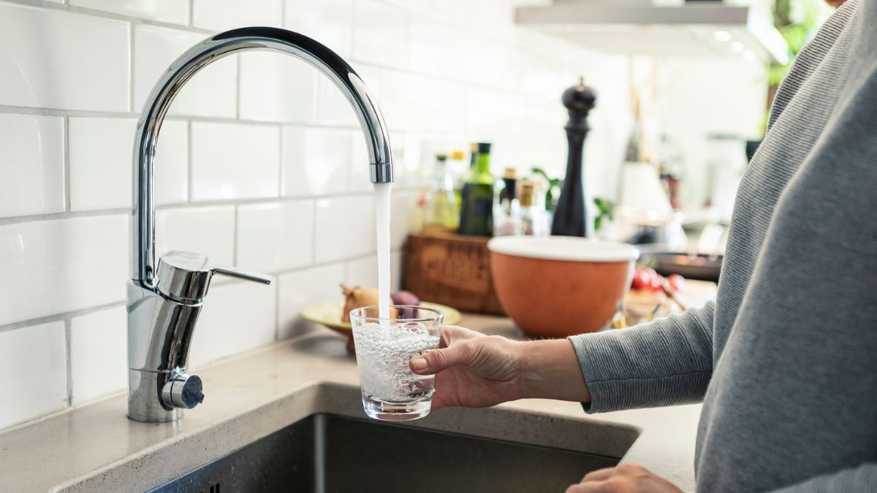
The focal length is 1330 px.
In the depth comparison of the orange ceramic bowl at (560, 282) and the black pepper grinder, the closer one is the orange ceramic bowl.
Looking at the point at (218, 323) and the wooden crate, what sits nearer the lens is the point at (218, 323).
The camera sees the point at (339, 19) at a depth of 1.90 m.
The distance separating the orange ceramic bowl at (560, 282) and the white lid on bowl at (563, 248) is roughly 0.16 m.
From the lens, the white lid on bowl at (563, 248) is about 2.04 m away.
Looking through the camera, the point at (427, 276) is about 2.11 m away.
The point at (442, 16) lies at roughly 2.21 m from the camera.
A straight line from the wooden crate at (451, 272) to the black pepper grinder at (574, 179) would be 0.28 m long.
